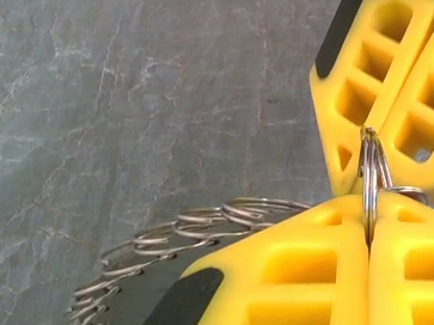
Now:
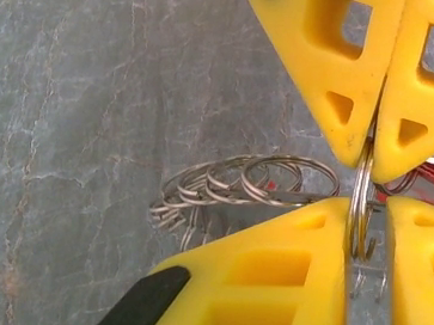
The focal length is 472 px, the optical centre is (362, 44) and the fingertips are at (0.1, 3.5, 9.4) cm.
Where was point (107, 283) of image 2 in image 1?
out of view
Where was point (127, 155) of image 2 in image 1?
[62, 230]
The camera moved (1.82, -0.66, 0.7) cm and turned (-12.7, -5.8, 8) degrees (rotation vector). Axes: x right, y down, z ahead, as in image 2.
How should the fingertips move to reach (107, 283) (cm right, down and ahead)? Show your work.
Match in image 1: out of view, so can't triangulate
Depth ≈ 26.8 cm
Right of the camera ≈ -14.7 cm
Down from the camera ≈ 13.8 cm
Offset = (right, down, depth) − fingertips = (-14.7, 13.8, 26.8) − (0.1, 3.5, 9.4) = (-14.8, 10.3, 17.4) cm
Would the fingertips close on that exact spot? no
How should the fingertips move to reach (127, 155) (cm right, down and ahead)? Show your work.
Match in image 1: (62, 230)
Lens distortion: small
Corrected for the turn = (62, 230) rotated by (12.7, 5.8, -8) degrees = (160, 143)
Shift in x = 160 − 127 = 33 px
Pixels from centre = 160 − 362 = -202 px
Depth = (focal length × move right − pixels from centre × move ahead) ÷ shift = (472 × 1.82 − (-202) × 0.7) ÷ 33 = (859.04 − (-141.4)) ÷ 33 = 1000.44 ÷ 33 = 30.3 cm
Right of the camera ≈ -15.2 cm
Down from the camera ≈ 7.3 cm
Offset = (right, down, depth) − fingertips = (-15.2, 7.3, 30.3) − (0.1, 3.5, 9.4) = (-15.3, 3.8, 20.9) cm
Would the fingertips close on that exact spot? no
